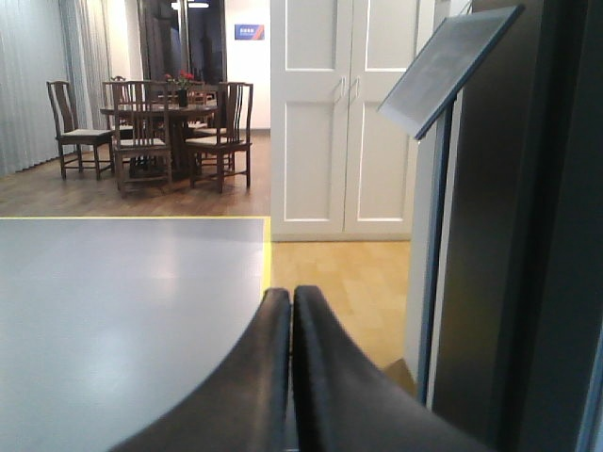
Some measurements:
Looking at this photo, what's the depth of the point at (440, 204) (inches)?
33.1 in

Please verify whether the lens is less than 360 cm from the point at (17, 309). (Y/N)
Y

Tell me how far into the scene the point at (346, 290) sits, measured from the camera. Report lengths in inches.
93.4 in

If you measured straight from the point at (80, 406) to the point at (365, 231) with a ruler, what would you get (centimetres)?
199.0 cm

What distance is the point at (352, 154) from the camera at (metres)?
2.940 m

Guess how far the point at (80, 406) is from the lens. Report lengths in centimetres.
153.7 cm

